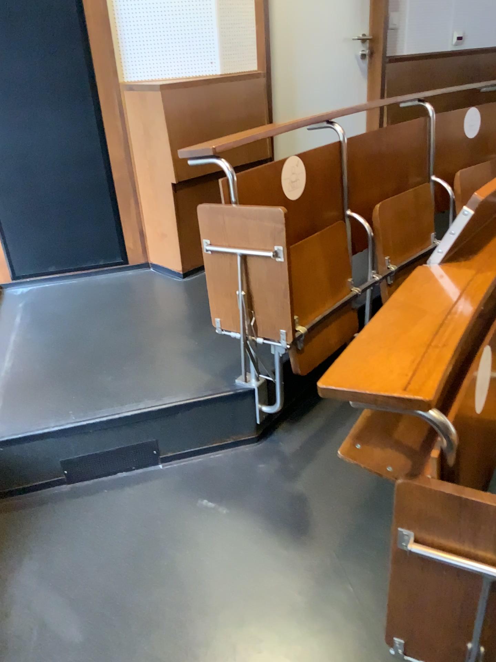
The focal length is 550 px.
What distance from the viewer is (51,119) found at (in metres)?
2.49

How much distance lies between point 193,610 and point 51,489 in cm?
68

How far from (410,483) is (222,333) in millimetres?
1204

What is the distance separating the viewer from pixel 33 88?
2418 millimetres

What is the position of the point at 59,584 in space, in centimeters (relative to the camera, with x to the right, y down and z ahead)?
(-50, 69, 146)

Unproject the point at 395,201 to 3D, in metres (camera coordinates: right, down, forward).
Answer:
(0.63, -0.52, 2.32)

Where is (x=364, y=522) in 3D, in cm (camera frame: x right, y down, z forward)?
(34, 57, 158)

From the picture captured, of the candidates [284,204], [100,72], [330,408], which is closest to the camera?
[284,204]

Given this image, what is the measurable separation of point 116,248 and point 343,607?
2053 mm

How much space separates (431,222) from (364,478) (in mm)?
1275

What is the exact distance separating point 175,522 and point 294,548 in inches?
14.3

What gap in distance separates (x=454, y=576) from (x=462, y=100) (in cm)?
237

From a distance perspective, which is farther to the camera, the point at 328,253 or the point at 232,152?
the point at 232,152

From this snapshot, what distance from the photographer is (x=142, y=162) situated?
2625 mm

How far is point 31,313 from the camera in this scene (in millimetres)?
2486

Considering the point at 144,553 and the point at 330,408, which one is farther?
the point at 330,408

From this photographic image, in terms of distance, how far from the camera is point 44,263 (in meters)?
2.76

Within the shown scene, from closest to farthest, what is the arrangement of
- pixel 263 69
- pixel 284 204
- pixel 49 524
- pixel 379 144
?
pixel 49 524 < pixel 284 204 < pixel 379 144 < pixel 263 69

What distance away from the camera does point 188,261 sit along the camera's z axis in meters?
2.76

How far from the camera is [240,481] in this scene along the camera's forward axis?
1771mm

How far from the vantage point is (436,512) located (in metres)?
0.84

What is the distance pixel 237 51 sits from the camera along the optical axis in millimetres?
2662

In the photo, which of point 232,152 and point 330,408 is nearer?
point 330,408
